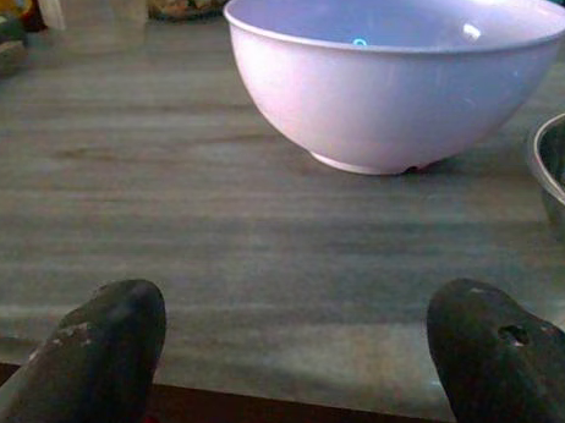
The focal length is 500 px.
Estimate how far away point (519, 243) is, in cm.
18.4
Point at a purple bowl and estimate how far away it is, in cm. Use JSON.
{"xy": [396, 72], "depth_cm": 16.3}
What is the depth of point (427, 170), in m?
0.227
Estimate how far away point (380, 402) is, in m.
0.134
